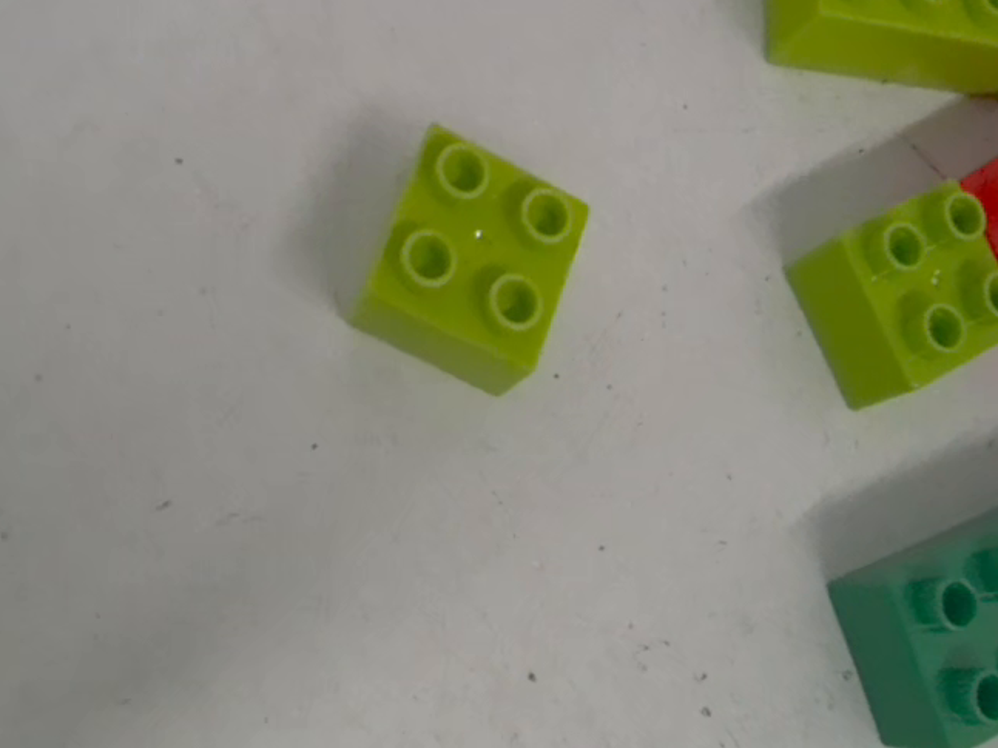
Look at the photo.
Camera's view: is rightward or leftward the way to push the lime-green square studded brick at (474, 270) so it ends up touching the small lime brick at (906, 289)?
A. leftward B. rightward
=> B
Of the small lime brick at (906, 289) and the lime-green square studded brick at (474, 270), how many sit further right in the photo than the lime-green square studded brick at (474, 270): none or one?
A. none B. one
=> B
